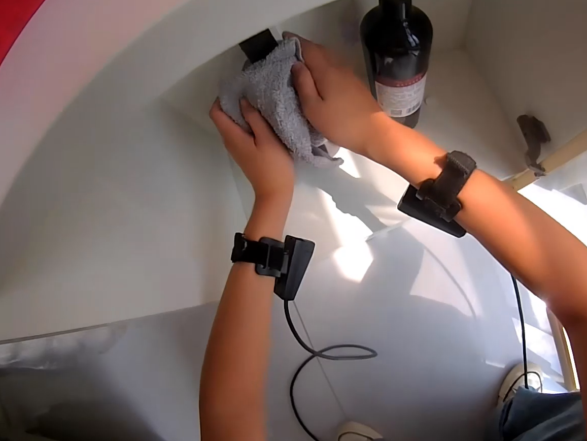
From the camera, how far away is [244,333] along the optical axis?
0.873 ft

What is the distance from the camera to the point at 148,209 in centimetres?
38.2

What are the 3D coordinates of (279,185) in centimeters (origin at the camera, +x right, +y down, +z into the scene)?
(-1.4, -3.4, 30.8)

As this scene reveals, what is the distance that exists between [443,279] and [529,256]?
322mm

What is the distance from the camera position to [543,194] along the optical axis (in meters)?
0.43

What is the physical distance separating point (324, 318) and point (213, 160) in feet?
1.08

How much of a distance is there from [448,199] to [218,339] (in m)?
0.23

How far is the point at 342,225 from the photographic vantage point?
1.795 feet

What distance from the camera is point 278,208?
0.31 meters

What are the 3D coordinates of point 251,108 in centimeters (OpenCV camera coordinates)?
(-4.3, -10.4, 28.1)

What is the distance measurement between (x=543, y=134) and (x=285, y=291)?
0.39m

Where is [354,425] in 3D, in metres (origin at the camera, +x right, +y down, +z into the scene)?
(0.091, 0.360, 0.460)

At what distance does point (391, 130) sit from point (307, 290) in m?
0.38

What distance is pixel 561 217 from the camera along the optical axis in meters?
0.42

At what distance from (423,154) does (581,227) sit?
47.3 cm

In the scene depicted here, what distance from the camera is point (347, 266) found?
53.3cm

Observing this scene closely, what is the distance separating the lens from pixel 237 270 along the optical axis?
0.965 feet

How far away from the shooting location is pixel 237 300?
0.28 meters
